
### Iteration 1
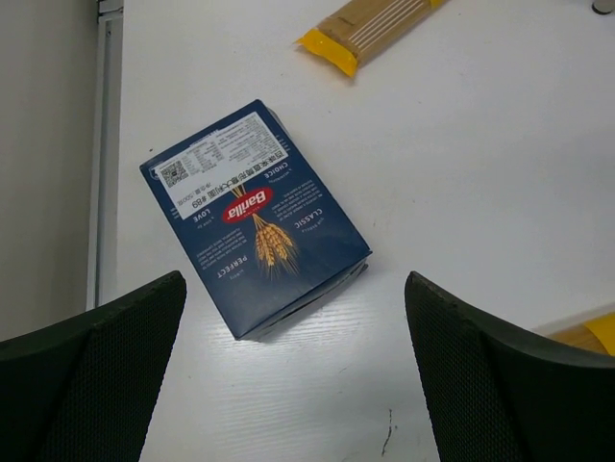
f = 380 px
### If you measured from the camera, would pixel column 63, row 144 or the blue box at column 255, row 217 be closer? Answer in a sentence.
For pixel column 63, row 144 versus the blue box at column 255, row 217, closer to the camera is the blue box at column 255, row 217.


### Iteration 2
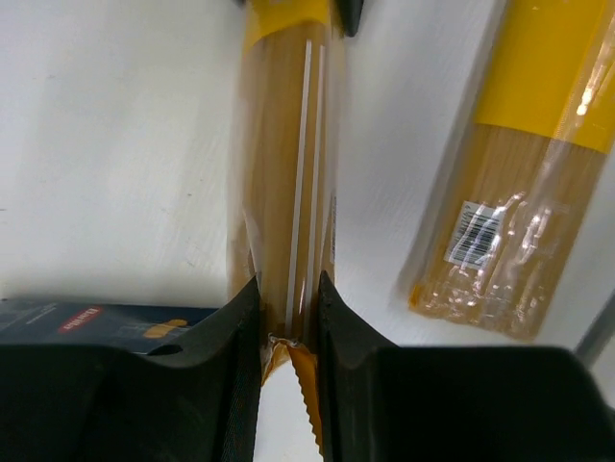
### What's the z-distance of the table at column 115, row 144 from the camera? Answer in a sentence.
The camera's distance to the table at column 115, row 144 comes out to 26.3cm.

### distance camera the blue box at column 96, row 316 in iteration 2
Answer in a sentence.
The range from the camera to the blue box at column 96, row 316 in iteration 2 is 25.6cm.

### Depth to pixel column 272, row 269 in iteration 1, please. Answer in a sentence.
Pixel column 272, row 269 in iteration 1 sits 32.1cm from the camera.

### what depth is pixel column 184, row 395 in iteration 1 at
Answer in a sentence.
The distance between the lens and pixel column 184, row 395 in iteration 1 is 37.0cm.

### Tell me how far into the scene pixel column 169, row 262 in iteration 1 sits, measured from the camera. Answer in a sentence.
The image puts pixel column 169, row 262 in iteration 1 at a depth of 41.0cm.

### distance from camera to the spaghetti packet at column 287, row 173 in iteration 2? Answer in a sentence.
The depth at the spaghetti packet at column 287, row 173 in iteration 2 is 13.5cm.

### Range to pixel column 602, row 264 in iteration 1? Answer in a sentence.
Relative to the camera, pixel column 602, row 264 in iteration 1 sits at a depth of 37.2cm.

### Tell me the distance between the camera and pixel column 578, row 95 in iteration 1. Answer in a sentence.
Pixel column 578, row 95 in iteration 1 is at a depth of 42.8cm.

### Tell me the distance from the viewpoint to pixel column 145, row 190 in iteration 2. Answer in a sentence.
Pixel column 145, row 190 in iteration 2 lies at roughly 26.7cm from the camera.

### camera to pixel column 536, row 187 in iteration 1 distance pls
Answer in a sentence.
Pixel column 536, row 187 in iteration 1 sits 40.1cm from the camera.

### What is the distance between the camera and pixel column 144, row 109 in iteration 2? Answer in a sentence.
The image puts pixel column 144, row 109 in iteration 2 at a depth of 25.7cm.

